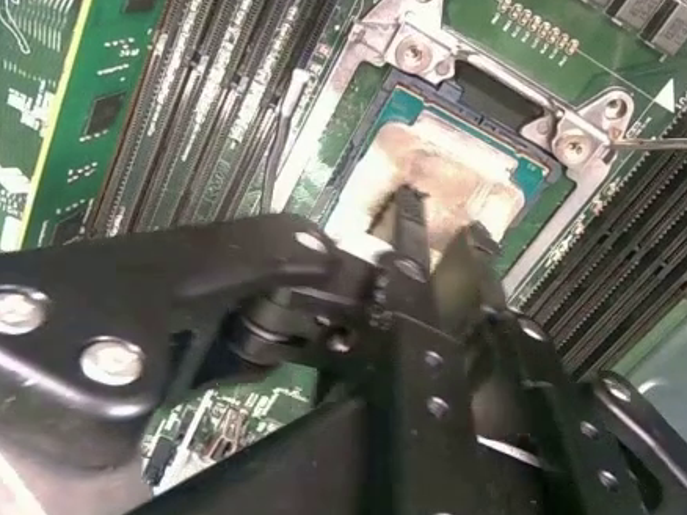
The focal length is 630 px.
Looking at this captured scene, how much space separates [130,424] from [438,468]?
1.32 inches

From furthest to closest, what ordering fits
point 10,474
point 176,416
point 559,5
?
point 176,416
point 559,5
point 10,474

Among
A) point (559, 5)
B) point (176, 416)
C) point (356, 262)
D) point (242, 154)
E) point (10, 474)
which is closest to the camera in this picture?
point (10, 474)

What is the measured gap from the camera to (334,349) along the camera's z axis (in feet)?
0.36

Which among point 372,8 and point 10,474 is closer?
point 10,474

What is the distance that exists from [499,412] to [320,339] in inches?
1.30

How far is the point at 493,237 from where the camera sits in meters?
0.15

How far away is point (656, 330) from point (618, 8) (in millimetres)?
98

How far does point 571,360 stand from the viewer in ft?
0.63

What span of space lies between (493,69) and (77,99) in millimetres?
92

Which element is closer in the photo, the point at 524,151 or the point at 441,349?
the point at 441,349

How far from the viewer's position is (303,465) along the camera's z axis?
70 millimetres

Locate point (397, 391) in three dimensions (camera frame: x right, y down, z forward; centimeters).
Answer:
(0.7, 1.7, 8.0)

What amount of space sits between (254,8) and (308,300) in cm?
7.9

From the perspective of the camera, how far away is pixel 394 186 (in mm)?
160

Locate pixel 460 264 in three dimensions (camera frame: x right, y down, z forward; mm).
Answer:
(28, 2, 146)

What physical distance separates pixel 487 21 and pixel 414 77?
0.069 feet

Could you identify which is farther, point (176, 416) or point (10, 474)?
point (176, 416)

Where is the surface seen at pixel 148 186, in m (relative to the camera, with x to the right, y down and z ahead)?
(-0.052, -0.019, 0.172)

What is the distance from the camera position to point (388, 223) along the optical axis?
144 mm

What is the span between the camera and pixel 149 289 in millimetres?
80

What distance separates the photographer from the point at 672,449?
103mm

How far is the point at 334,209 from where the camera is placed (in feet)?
0.54
